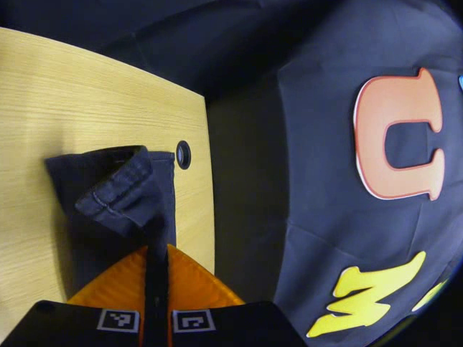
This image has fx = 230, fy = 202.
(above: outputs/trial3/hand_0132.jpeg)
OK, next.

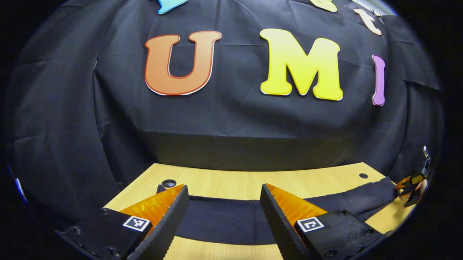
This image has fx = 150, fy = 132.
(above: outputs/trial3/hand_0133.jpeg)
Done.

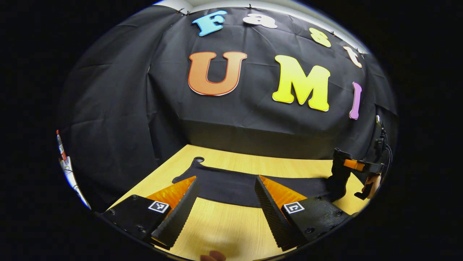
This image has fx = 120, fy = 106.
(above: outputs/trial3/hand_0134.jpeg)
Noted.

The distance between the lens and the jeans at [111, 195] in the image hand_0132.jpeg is 121 millimeters.
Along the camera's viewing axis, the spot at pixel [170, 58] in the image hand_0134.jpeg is 489 millimeters out.
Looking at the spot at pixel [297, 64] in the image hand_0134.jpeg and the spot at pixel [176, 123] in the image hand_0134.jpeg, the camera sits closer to the spot at pixel [297, 64] in the image hand_0134.jpeg.
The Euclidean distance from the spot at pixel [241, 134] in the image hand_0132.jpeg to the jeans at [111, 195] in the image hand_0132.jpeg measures 409 millimeters.
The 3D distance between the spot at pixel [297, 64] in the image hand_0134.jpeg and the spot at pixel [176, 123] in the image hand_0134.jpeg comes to 791 millimeters.
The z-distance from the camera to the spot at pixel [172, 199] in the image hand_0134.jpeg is 81 millimeters.
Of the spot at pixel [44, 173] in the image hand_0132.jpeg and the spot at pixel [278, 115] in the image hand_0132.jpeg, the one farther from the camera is the spot at pixel [278, 115] in the image hand_0132.jpeg.
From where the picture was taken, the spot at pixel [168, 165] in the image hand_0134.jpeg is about 449 millimeters away.
